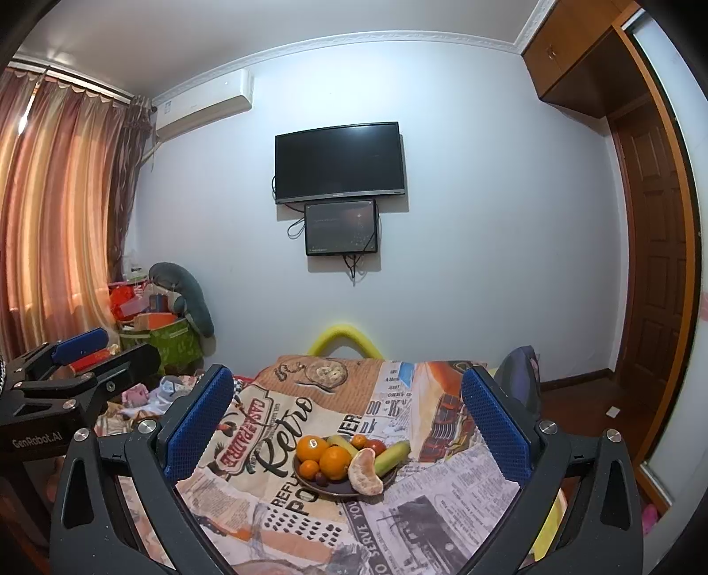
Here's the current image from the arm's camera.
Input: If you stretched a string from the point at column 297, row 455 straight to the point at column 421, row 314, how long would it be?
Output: 3.9 ft
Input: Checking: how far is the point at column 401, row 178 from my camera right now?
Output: 4.4 ft
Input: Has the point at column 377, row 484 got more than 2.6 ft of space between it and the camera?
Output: no
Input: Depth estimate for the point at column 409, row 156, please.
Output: 4.5 ft
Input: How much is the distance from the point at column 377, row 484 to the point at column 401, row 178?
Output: 4.5 ft
